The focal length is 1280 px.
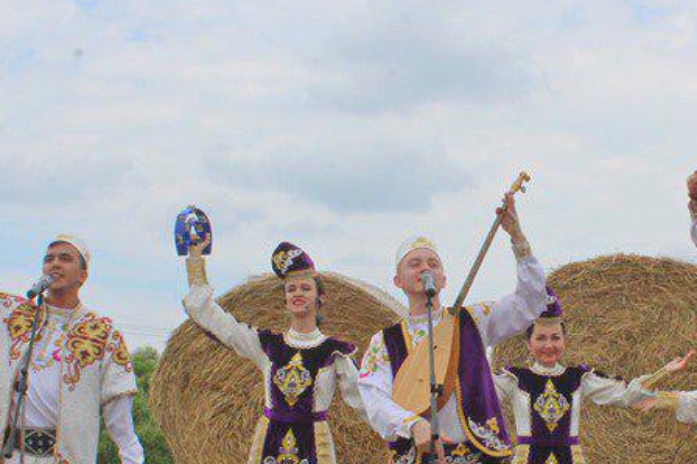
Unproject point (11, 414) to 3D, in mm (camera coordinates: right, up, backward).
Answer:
(-1230, -677, -4859)

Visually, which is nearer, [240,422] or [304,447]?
[304,447]

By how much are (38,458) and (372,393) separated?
130 centimetres

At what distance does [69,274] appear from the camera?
5032 mm

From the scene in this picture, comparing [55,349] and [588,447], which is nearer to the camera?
[55,349]

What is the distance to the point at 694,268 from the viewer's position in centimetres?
668

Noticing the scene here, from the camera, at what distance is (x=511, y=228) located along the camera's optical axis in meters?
4.34

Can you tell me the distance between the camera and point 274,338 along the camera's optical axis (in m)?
5.20

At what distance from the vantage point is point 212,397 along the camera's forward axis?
6.75 metres

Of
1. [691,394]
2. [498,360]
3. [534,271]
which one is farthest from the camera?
[498,360]

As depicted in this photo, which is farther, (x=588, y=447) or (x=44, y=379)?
(x=588, y=447)

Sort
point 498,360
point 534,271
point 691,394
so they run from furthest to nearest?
point 498,360, point 691,394, point 534,271

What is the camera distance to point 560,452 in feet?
19.0

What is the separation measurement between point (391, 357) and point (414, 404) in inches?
8.9

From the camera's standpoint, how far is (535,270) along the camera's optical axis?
4438mm

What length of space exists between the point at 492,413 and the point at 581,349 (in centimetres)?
237

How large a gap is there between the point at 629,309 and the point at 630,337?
0.16m

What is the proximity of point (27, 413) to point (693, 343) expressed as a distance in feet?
11.3

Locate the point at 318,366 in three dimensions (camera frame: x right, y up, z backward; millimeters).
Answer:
(-120, -542, -5173)

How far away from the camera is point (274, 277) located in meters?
6.74

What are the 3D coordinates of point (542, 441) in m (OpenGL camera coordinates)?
(0.89, -0.96, -5.81)

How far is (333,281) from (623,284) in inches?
61.0

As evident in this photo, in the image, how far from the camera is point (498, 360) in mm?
6631
